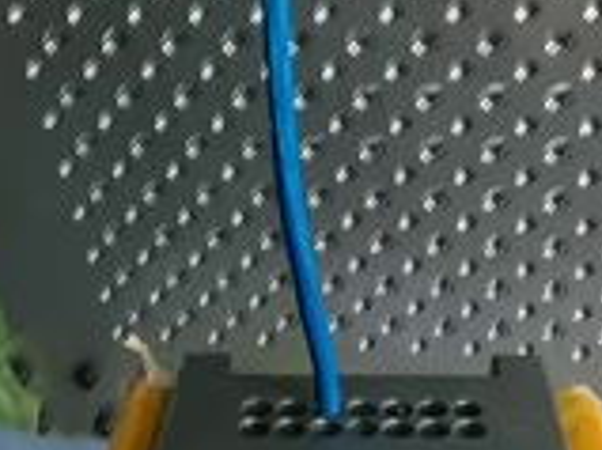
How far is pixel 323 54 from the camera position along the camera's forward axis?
1.163 feet

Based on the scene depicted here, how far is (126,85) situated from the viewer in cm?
38.0

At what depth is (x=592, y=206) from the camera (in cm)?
37.0

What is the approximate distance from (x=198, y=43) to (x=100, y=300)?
0.129 meters

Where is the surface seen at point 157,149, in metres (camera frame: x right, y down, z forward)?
(-0.049, -0.026, 0.391)

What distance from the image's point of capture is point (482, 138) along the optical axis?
0.362 meters

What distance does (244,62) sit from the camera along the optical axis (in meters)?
0.362

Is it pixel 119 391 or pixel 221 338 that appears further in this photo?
pixel 119 391

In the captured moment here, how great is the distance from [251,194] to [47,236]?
0.279 ft

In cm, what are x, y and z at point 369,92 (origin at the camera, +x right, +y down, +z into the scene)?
(2.2, -4.2, 36.3)

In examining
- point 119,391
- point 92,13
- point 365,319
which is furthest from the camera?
point 119,391

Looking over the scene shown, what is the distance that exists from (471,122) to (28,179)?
16.1 centimetres

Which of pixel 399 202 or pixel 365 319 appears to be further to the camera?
pixel 365 319

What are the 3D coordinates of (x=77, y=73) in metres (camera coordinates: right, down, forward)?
(-0.073, -0.050, 0.378)

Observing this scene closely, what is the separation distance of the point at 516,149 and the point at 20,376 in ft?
0.785

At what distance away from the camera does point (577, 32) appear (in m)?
0.332

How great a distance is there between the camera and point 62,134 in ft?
1.298

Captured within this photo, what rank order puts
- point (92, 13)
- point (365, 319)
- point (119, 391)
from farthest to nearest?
point (119, 391)
point (365, 319)
point (92, 13)

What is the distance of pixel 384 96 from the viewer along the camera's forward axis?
35.9cm

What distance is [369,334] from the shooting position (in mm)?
428

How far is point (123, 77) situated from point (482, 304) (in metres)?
0.148

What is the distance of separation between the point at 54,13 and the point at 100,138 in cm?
4.7
